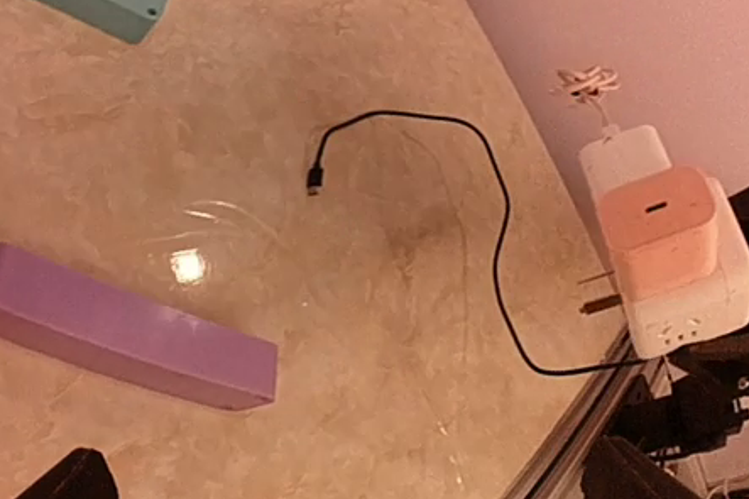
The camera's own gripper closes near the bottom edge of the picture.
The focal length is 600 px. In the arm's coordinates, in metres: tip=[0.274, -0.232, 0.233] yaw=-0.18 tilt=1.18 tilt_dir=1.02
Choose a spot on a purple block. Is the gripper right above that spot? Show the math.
Purple block: at (31, 301)
Going straight down, the gripper lands at: (41, 491)
Offset right in the image ~ -0.028 m
Offset up in the image ~ 0.078 m
Image right, in the arm's axes = (cos(yaw), sin(yaw)) = (cos(-0.18), sin(-0.18)) = (0.984, -0.179)
Image up, in the arm's axes = (-sin(yaw), cos(yaw)) = (0.179, 0.984)
Move = offset right * image right + offset up * image up = -0.028 * (0.984, -0.179) + 0.078 * (0.179, 0.984) = (-0.014, 0.082) m
New position = tip + move = (0.274, -0.232) + (-0.014, 0.082) = (0.260, -0.150) m
Distance to move = sqrt((-0.014)**2 + 0.082**2) = 0.083 m
Lined up (within 0.02 m)? 0.083 >= 0.02, so no
